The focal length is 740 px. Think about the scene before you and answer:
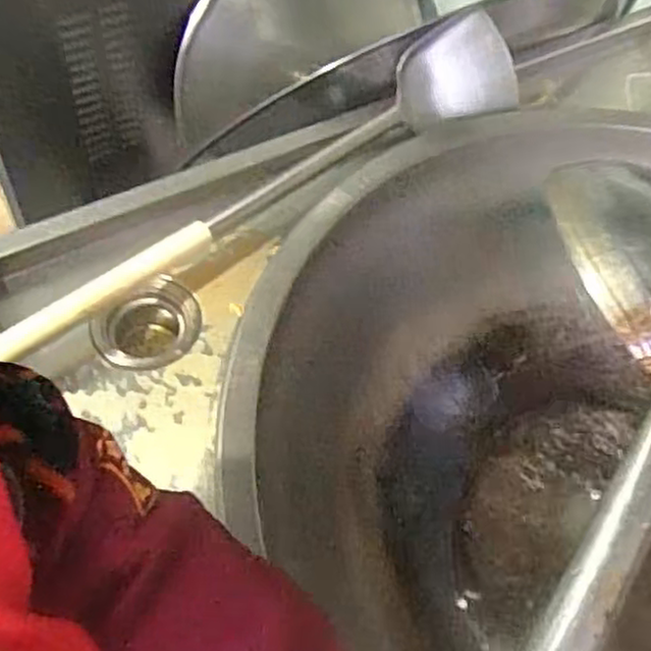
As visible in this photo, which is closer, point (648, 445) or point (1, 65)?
point (648, 445)

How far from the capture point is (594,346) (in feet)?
3.261

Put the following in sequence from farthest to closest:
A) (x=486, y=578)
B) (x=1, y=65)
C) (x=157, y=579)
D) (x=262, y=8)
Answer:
(x=262, y=8) > (x=1, y=65) > (x=486, y=578) > (x=157, y=579)

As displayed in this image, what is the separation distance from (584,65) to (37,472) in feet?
3.218

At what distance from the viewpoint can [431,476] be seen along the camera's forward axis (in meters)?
0.922

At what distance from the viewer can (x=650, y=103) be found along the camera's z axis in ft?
3.473

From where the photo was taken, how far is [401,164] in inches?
33.37

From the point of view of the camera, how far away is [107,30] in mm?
1275

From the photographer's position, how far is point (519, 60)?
99.7 cm

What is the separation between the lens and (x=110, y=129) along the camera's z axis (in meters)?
1.486

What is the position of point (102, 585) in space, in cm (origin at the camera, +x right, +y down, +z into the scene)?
(-11.3, 13.0, 38.7)

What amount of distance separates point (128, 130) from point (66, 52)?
1.015 ft

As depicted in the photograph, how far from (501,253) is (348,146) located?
0.245 meters

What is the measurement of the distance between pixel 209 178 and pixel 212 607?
529 mm

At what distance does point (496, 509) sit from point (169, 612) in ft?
1.972

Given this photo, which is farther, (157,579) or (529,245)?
(529,245)

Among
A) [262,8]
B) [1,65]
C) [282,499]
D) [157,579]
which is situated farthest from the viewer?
[262,8]

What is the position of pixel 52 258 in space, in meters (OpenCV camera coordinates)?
(-0.292, -0.072, 0.787)

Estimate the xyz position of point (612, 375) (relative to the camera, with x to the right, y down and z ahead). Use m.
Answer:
(0.376, 0.063, 0.991)

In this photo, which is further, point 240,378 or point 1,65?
point 1,65

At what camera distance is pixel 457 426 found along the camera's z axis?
95.0 centimetres

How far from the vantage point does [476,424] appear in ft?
3.140

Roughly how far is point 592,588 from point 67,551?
0.884 feet
